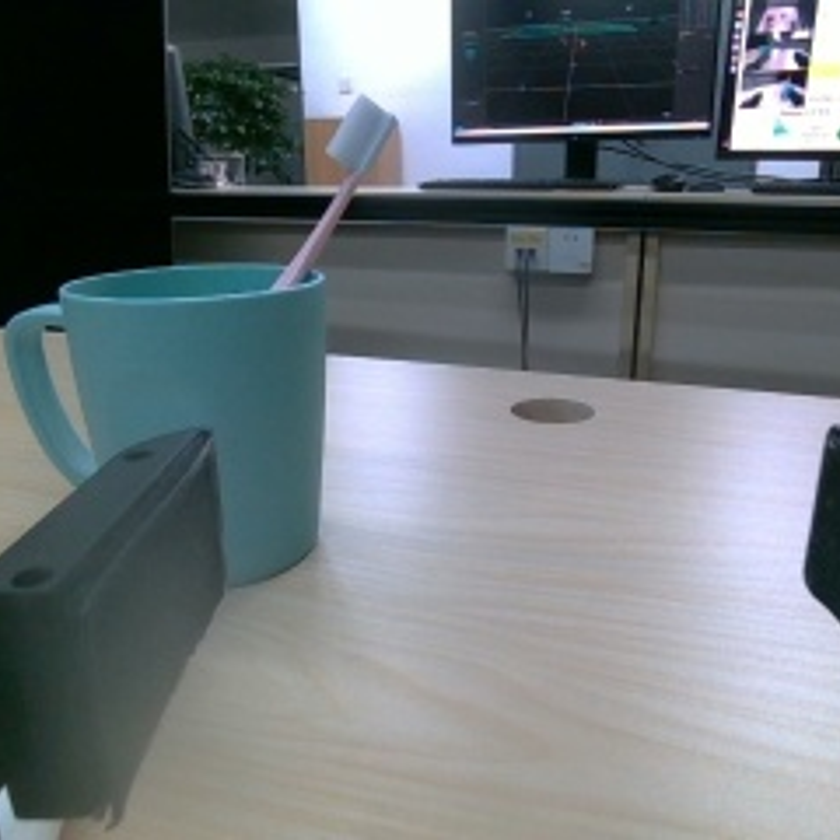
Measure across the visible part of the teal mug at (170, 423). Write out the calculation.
Actual size ≈ 10.7 cm
Endpoints: (29, 423), (323, 423)
Apparent size = 323 − 29 = 294 px
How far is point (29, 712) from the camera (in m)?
0.065
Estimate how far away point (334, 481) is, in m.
0.349
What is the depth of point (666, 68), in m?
1.595
